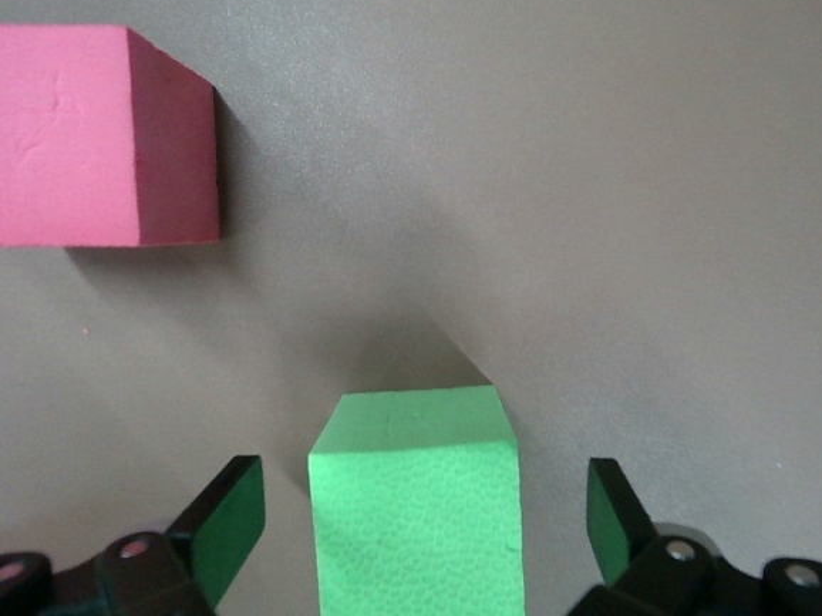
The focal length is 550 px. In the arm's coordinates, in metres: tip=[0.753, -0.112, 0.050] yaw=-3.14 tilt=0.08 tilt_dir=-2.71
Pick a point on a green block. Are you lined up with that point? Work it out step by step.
Green block: at (413, 467)
Where the gripper would land: (425, 489)
Gap right in the image ~ -0.003 m
Gap up in the image ~ 0.009 m
Image right, in the arm's axes = (cos(yaw), sin(yaw)) = (cos(-3.14), sin(-3.14)) = (-1.000, -0.002)
Image up, in the arm's axes = (-sin(yaw), cos(yaw)) = (0.002, -1.000)
Move = gap right * image right + gap up * image up = -0.003 * (-1.000, -0.002) + 0.009 * (0.002, -1.000) = (0.003, -0.009) m
Target = tip + move = (0.753, -0.112) + (0.003, -0.009) = (0.756, -0.121) m
Length of the move = sqrt(0.003**2 + (-0.009)**2) = 0.009 m
Lined up (within 0.02 m)? 0.009 < 0.02, so yes
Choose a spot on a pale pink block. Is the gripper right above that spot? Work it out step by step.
Pale pink block: at (105, 121)
Where the gripper would land: (425, 489)
Gap right in the image ~ -0.085 m
Gap up in the image ~ 0.107 m
Image right, in the arm's axes = (cos(yaw), sin(yaw)) = (cos(-3.14), sin(-3.14)) = (-1.000, -0.002)
Image up, in the arm's axes = (-sin(yaw), cos(yaw)) = (0.002, -1.000)
Move = gap right * image right + gap up * image up = -0.085 * (-1.000, -0.002) + 0.107 * (0.002, -1.000) = (0.085, -0.107) m
Target = tip + move = (0.753, -0.112) + (0.085, -0.107) = (0.838, -0.219) m
Length of the move = sqrt(0.085**2 + (-0.107)**2) = 0.137 m
Lined up (within 0.02 m)? 0.137 >= 0.02, so no
